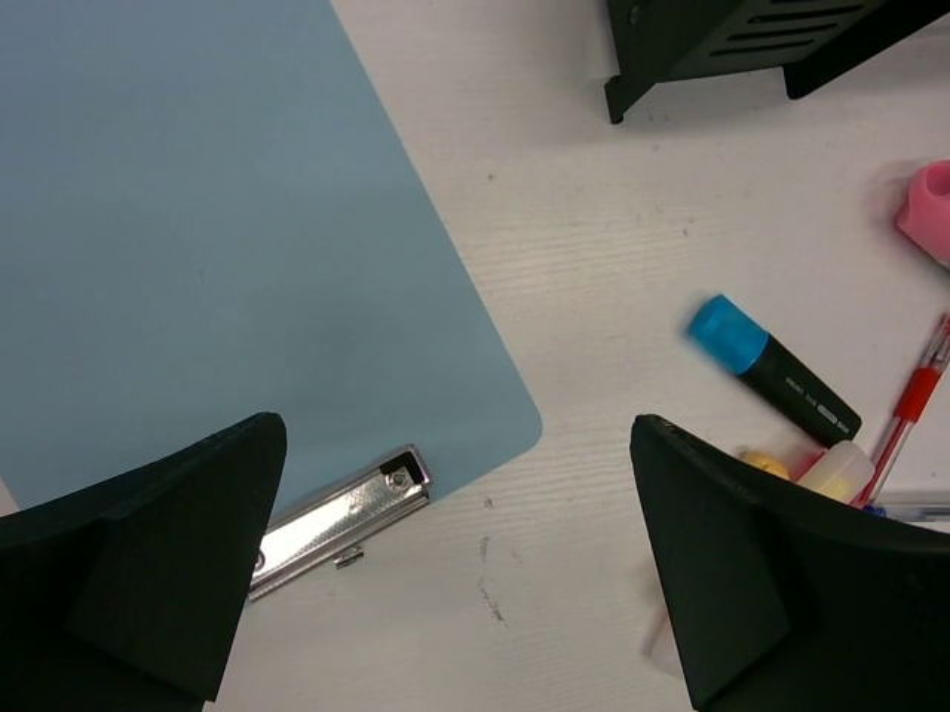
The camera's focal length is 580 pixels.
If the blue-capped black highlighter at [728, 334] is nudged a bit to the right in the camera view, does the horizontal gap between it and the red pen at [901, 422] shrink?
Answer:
yes
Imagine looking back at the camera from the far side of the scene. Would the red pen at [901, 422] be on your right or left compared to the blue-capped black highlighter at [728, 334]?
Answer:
left
